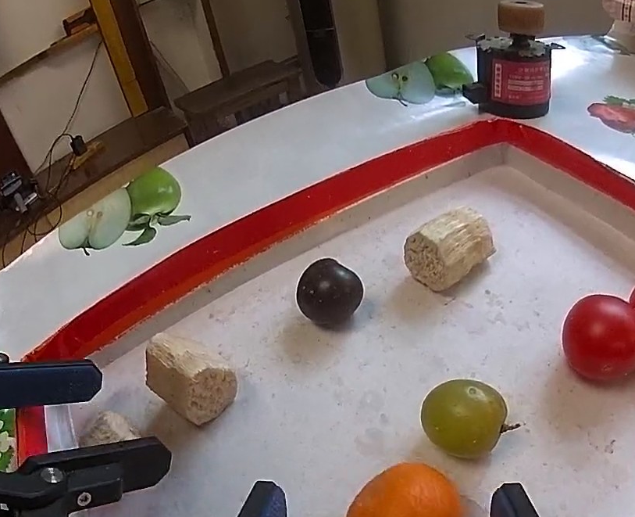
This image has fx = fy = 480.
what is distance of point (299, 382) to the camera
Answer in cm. 18.5
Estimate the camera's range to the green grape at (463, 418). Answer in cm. 13.5
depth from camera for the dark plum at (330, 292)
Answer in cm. 19.2
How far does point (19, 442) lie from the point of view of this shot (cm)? 15.9
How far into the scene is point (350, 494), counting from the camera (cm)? 14.5
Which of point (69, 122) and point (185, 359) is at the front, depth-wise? point (185, 359)
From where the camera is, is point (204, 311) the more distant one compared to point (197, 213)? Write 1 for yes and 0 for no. 0
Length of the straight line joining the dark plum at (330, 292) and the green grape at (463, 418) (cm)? 7.7
